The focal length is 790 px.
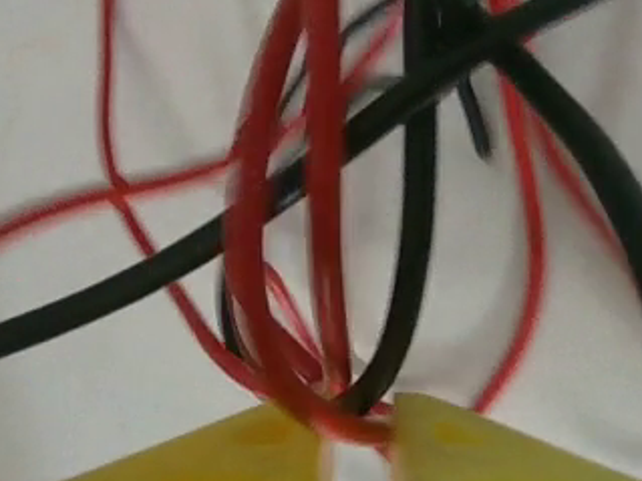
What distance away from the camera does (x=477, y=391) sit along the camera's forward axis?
0.160 meters

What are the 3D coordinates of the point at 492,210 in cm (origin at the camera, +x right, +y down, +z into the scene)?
(3.3, -0.6, 15.4)

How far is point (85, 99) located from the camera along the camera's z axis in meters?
0.192

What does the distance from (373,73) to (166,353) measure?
83 mm

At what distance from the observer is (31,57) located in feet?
0.650

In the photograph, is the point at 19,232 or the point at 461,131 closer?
the point at 461,131

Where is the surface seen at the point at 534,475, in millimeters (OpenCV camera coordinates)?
(20, 21, 75)

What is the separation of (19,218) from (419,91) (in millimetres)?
157

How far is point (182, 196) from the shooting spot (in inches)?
7.23

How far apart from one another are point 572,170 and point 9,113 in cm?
14.1

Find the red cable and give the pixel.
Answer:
(316,69)

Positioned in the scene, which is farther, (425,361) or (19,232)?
(19,232)

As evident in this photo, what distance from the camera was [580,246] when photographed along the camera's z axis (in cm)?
14.7

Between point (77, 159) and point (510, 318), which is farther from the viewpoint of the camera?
point (77, 159)

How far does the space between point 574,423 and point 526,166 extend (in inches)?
1.95

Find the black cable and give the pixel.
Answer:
(598, 174)

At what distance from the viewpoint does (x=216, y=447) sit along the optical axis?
0.080 metres

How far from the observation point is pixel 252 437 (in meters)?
0.083

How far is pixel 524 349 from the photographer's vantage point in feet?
0.508
